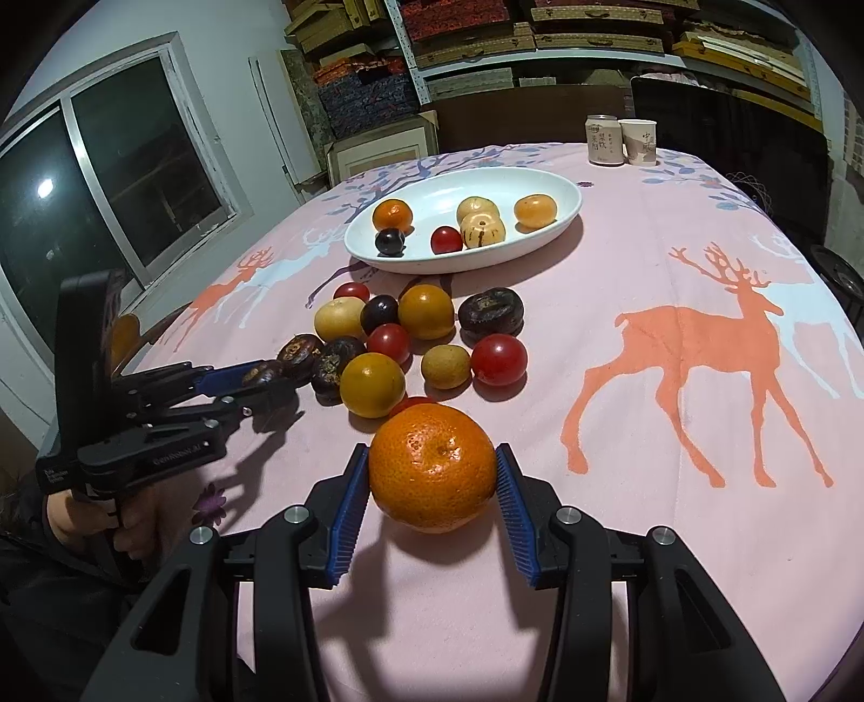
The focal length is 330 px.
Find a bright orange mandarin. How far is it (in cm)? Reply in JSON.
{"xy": [433, 471], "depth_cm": 10.3}
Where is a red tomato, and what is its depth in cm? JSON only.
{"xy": [499, 357], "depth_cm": 17.4}
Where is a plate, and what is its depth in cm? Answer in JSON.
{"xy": [433, 198], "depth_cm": 40.8}
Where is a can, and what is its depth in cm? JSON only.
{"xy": [601, 127], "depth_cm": 39.1}
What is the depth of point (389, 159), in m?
1.364
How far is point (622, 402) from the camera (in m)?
0.157
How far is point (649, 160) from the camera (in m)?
0.401
